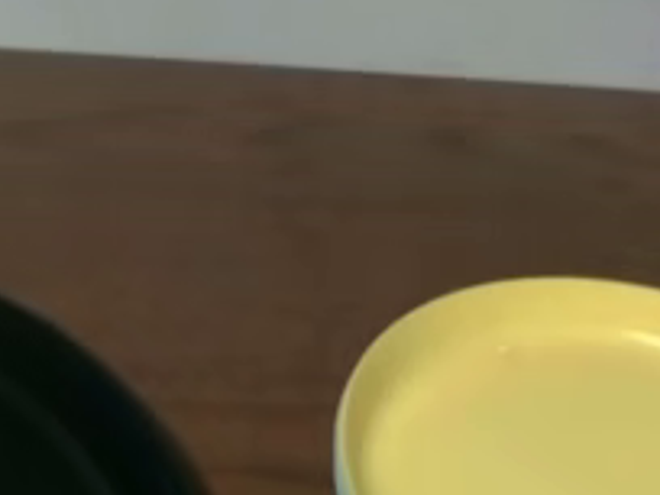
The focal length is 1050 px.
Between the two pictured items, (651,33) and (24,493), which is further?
(651,33)

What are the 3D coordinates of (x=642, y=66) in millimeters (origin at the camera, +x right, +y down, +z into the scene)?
(183, -107, 630)

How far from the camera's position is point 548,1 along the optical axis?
0.606m

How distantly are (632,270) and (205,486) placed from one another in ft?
0.740

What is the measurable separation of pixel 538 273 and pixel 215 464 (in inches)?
7.07

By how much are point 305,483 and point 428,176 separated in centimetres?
21.9

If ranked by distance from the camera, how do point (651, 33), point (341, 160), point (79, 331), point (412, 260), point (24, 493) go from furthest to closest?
point (651, 33)
point (341, 160)
point (412, 260)
point (79, 331)
point (24, 493)

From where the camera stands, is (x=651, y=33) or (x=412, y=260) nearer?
(x=412, y=260)

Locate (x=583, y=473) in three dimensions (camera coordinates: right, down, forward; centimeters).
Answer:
(8.0, 7.2, 34.6)

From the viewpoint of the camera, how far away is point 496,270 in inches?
17.87

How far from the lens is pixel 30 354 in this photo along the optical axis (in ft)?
1.160

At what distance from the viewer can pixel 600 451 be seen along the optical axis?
0.354 meters

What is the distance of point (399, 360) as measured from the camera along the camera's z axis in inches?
14.03

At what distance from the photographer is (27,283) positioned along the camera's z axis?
1.349 ft

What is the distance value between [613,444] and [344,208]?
17.4 cm

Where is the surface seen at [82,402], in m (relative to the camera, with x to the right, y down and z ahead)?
(-0.080, 0.050, 0.337)

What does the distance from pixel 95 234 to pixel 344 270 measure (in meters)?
0.107

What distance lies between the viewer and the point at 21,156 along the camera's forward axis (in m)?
0.497

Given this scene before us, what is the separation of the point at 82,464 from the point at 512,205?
0.840ft

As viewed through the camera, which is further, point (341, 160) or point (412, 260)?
point (341, 160)

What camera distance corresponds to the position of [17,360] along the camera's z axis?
35.4 centimetres

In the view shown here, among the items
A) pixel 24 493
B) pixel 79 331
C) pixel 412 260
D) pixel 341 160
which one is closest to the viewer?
pixel 24 493

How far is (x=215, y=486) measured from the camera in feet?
1.089
